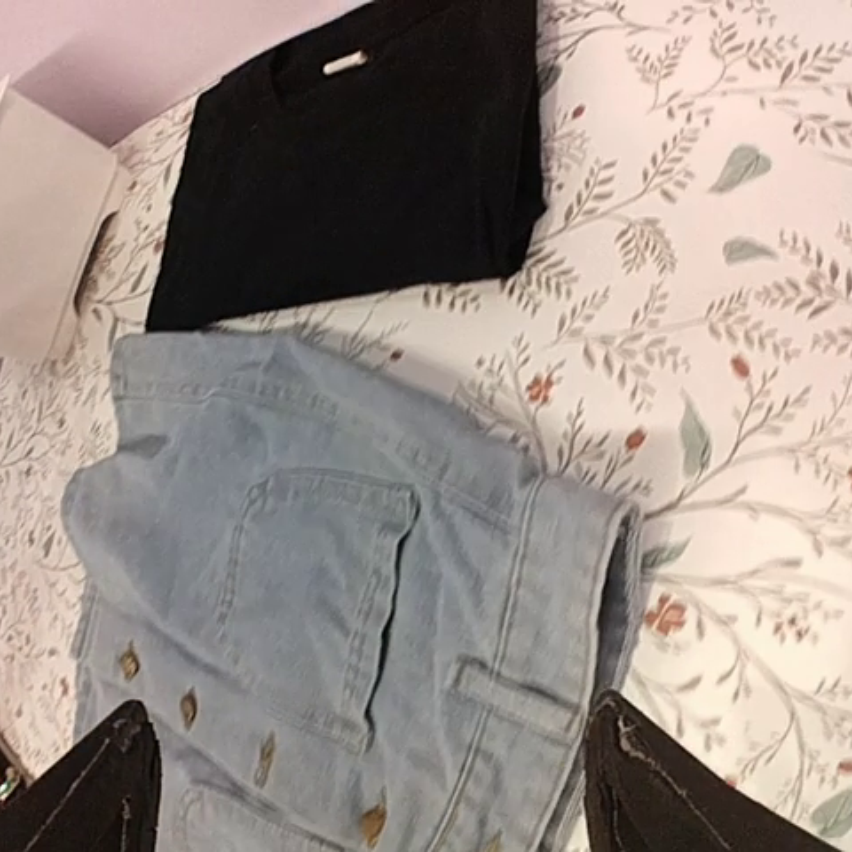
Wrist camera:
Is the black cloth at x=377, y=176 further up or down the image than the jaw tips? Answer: up
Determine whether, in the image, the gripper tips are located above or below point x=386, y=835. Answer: above
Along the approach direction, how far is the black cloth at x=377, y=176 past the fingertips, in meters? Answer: 0.273
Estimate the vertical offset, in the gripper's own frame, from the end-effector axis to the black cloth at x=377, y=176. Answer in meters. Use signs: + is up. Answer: 0.076
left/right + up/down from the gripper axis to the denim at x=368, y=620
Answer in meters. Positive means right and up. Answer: 0.002, -0.108
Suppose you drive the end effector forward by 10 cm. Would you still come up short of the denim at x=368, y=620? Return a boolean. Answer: true
